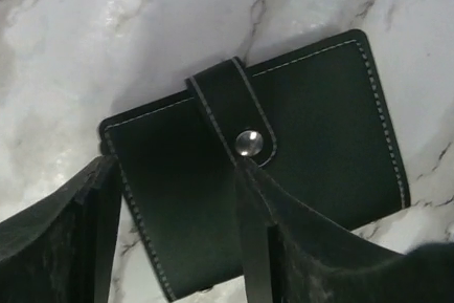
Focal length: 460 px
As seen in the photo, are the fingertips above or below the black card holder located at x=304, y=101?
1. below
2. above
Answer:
1
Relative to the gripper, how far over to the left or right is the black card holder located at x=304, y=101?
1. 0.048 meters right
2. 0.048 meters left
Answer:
1
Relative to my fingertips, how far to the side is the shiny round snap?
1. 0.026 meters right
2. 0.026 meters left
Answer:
1
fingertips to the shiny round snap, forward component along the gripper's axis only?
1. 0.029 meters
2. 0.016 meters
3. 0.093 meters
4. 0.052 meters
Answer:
2
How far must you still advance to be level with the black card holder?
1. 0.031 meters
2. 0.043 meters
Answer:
1
